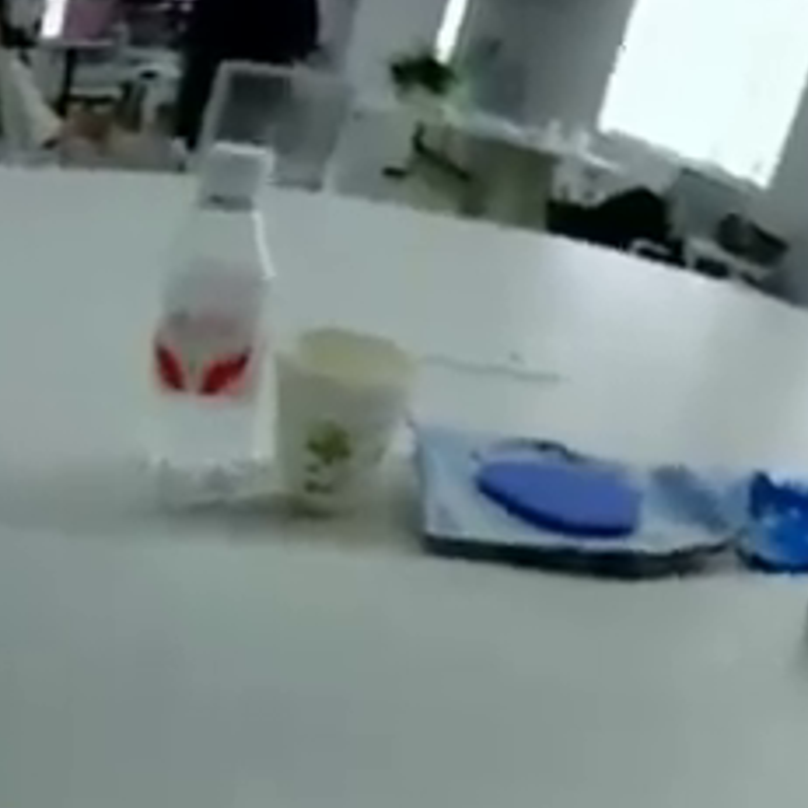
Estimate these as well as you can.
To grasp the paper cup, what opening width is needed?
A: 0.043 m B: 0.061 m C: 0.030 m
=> B
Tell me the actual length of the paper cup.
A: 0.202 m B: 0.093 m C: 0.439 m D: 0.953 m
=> B
